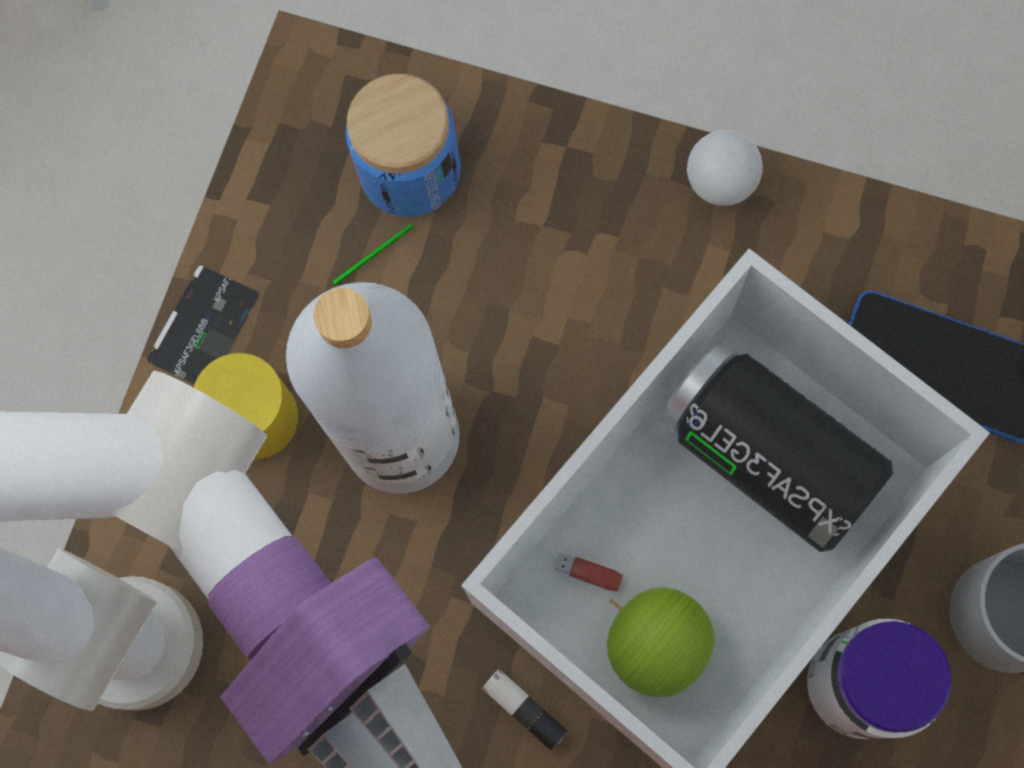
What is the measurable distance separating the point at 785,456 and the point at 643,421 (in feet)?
0.500

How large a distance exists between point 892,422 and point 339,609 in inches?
19.43

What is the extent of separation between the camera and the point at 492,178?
112.7 centimetres

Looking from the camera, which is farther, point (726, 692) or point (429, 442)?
point (726, 692)

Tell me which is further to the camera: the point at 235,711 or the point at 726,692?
the point at 726,692

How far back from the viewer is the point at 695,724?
1.017m

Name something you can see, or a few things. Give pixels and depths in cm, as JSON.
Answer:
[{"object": "USB stick", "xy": [589, 572], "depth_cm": 103.6}, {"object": "battery", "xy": [525, 709], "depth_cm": 100.8}]

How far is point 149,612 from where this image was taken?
905 mm

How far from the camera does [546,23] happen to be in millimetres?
1984

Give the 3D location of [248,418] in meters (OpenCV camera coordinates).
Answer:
(-0.186, 0.024, 1.015)

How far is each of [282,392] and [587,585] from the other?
0.260 metres

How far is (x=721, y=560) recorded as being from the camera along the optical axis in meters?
1.045

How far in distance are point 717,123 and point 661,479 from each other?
3.248 feet

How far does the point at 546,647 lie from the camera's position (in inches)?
36.13

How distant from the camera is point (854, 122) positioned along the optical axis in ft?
6.347

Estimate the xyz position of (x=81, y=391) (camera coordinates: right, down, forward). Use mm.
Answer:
(-562, 10, 1874)

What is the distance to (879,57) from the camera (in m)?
1.957

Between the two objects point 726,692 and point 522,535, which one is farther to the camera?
point 726,692
